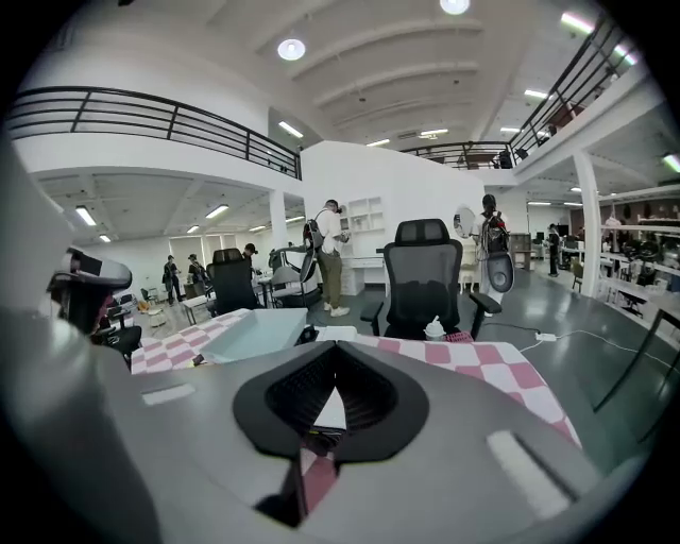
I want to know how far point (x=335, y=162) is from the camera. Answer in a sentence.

The z-distance from the camera to point (x=335, y=162) is 3416 millimetres.

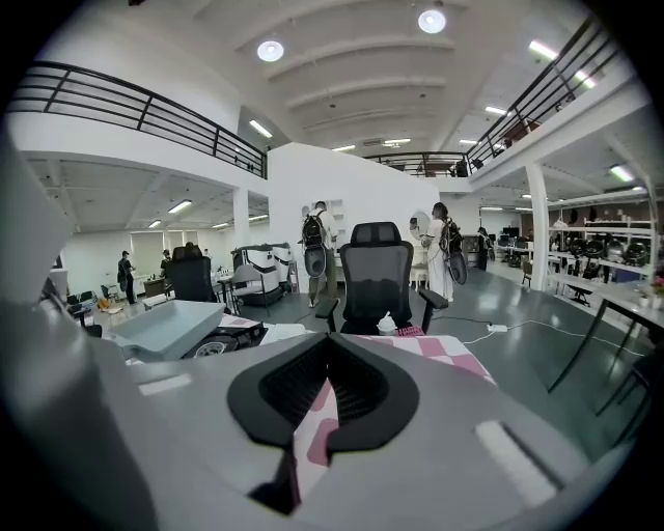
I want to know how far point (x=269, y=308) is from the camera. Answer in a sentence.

The z-distance from the camera to point (x=269, y=308) is 2547 millimetres.

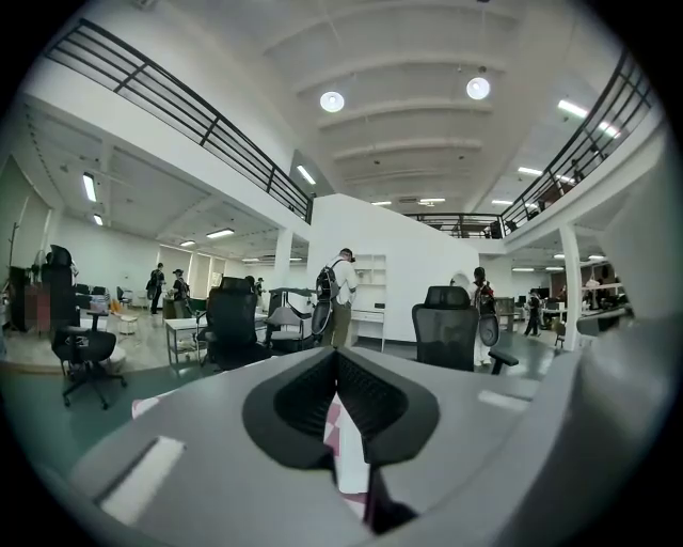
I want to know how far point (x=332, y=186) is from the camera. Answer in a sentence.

The z-distance from the camera to point (x=332, y=186) is 6138 millimetres.

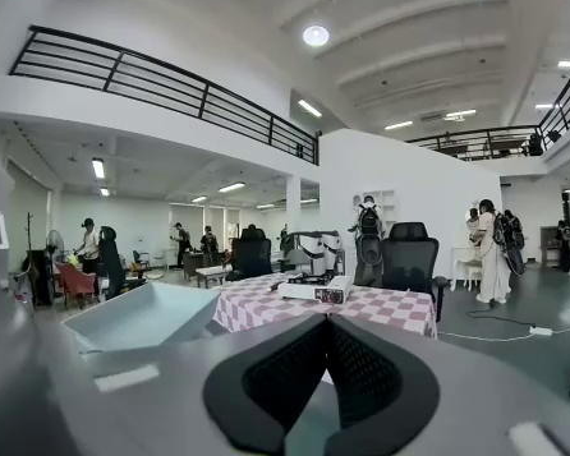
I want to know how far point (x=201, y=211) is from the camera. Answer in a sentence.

The z-distance from the camera to point (x=201, y=211) is 7608 millimetres.

